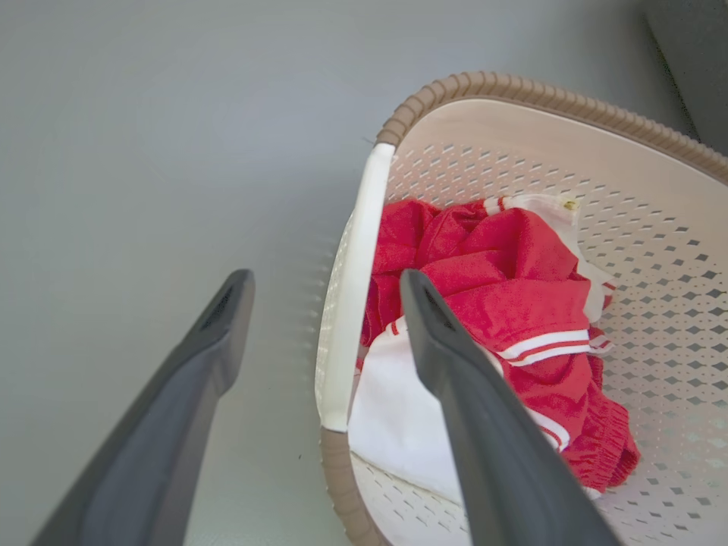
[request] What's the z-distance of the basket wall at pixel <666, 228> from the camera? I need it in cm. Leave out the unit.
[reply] 25.5
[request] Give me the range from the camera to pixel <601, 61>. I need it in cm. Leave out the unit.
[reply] 41.1
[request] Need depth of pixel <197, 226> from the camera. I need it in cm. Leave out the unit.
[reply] 24.1
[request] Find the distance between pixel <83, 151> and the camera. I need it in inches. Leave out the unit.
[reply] 8.7
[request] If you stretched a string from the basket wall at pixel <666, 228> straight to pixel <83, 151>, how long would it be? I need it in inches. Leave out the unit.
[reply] 15.2
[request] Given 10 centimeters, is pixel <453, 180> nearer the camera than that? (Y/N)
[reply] N.
